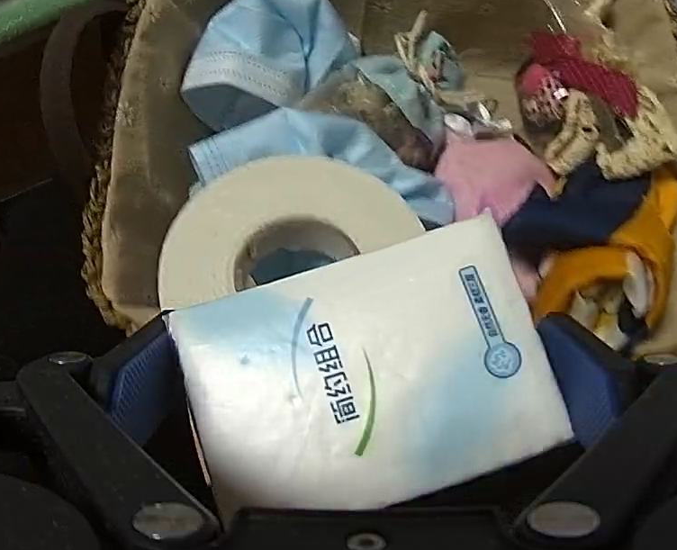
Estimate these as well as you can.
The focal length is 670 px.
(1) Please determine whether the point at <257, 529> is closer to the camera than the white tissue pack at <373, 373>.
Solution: yep
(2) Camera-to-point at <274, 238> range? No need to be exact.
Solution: 23 cm
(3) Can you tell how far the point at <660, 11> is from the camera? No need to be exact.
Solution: 25 cm
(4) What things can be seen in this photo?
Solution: A white and pale blue tissue pack, a white roll, light blue face masks, small colourful cloth items, a beige fabric-lined container and black gripper jaws with blue pads.
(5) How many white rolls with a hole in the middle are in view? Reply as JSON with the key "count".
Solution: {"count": 1}
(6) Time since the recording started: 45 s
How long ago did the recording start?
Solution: 45 seconds ago
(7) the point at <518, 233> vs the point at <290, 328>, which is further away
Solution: the point at <518, 233>
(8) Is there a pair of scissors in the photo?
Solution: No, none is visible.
